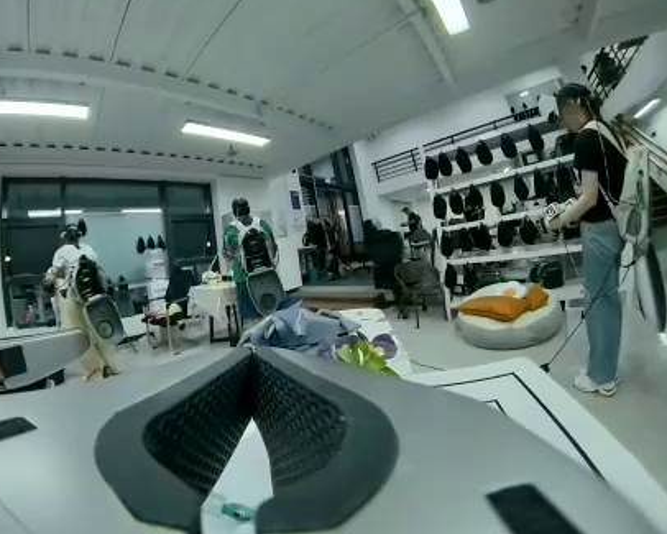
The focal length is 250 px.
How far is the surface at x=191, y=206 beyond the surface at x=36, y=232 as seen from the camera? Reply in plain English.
Depth difference is 1.9 meters.
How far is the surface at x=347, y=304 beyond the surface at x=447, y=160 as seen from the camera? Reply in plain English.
Depth difference is 1.1 meters.
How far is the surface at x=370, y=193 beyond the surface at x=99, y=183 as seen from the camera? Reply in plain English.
Depth difference is 3.0 meters.
